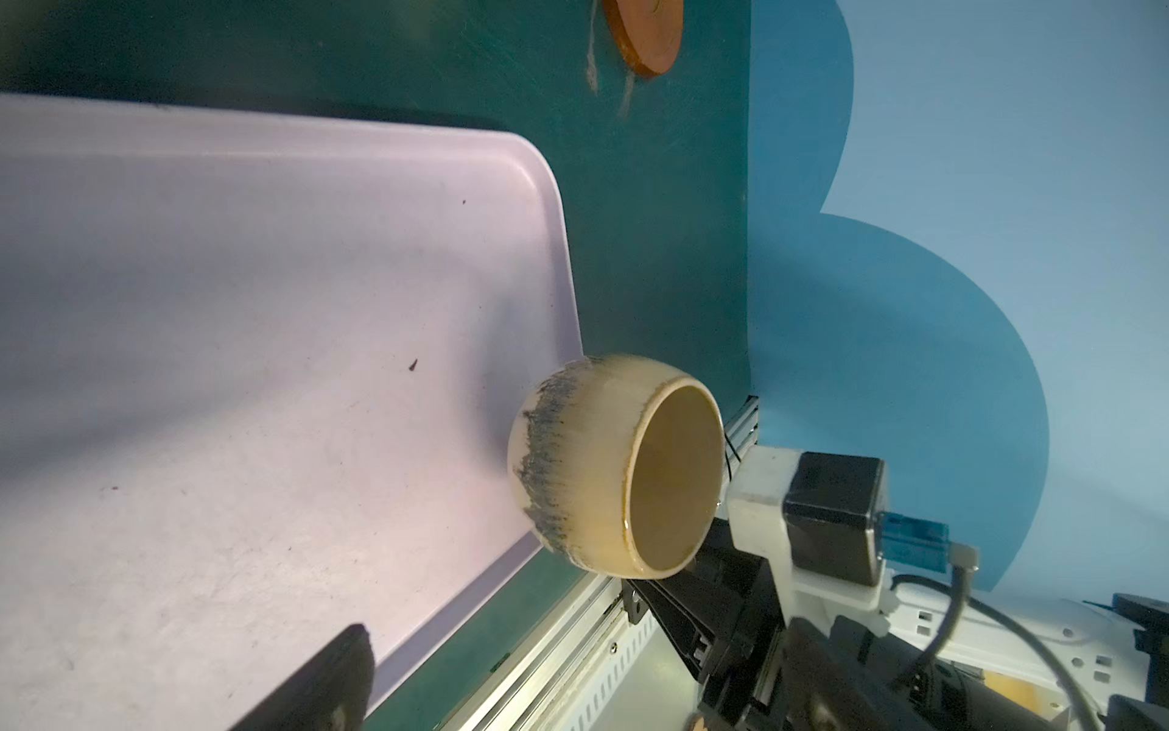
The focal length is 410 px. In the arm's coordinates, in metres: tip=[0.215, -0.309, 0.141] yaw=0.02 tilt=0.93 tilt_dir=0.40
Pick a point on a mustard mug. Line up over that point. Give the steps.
Mustard mug: pixel (594, 468)
Going straight down, the gripper lands at: (334, 500)
Error right in the image ≈ 0.057 m
Error up in the image ≈ 0.017 m
Image right, in the arm's axes = (cos(yaw), sin(yaw)) = (cos(0.02), sin(0.02)) = (1.000, 0.020)
Image up, in the arm's axes = (-sin(yaw), cos(yaw)) = (-0.020, 1.000)
Move = error right * image right + error up * image up = 0.057 * (1.000, 0.020) + 0.017 * (-0.020, 1.000) = (0.057, 0.018) m
New position = tip + move = (0.215, -0.309) + (0.057, 0.018) = (0.272, -0.291) m
Distance to move = sqrt(0.057^2 + 0.018^2) = 0.060 m
Lined up already (within 0.02 m)? 0.060 >= 0.02, so no
